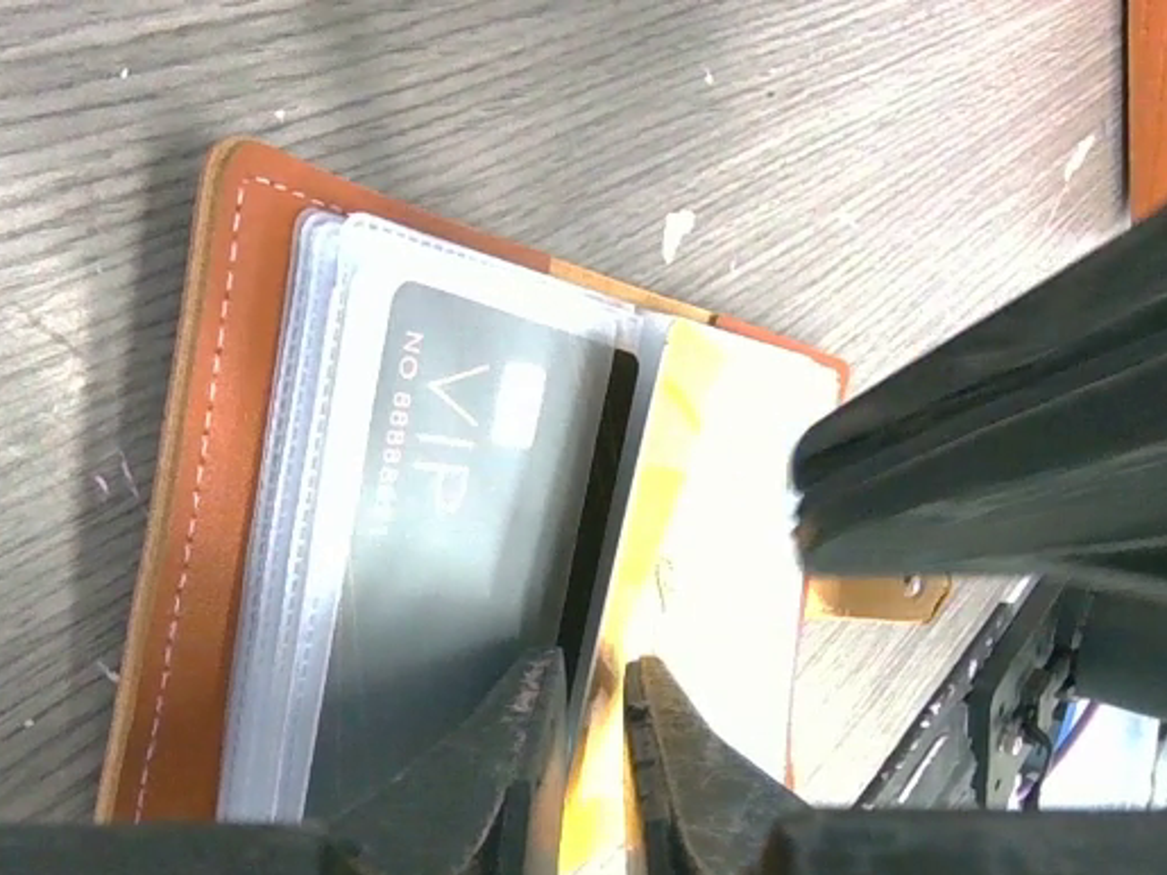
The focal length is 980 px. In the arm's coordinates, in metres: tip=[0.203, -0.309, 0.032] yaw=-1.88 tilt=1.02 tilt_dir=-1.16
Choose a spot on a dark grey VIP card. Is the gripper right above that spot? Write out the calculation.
Dark grey VIP card: at (463, 522)
Where the gripper would land: (581, 665)
Gap right in the picture ≈ -0.020 m
Gap up in the picture ≈ 0.026 m
Picture right, in the arm's axes = (cos(yaw), sin(yaw)) = (cos(-1.88), sin(-1.88)) = (-0.304, -0.953)
Picture up, in the arm's axes = (-sin(yaw), cos(yaw)) = (0.953, -0.304)
Move = gap right · picture right + gap up · picture up = -0.020 · (-0.304, -0.953) + 0.026 · (0.953, -0.304) = (0.031, 0.011) m
Goal = tip + move = (0.203, -0.309) + (0.031, 0.011) = (0.234, -0.298) m
Distance to move = √(0.031² + 0.011²) = 0.033 m
Lined up (within 0.02 m)? 0.033 ≥ 0.02, so no
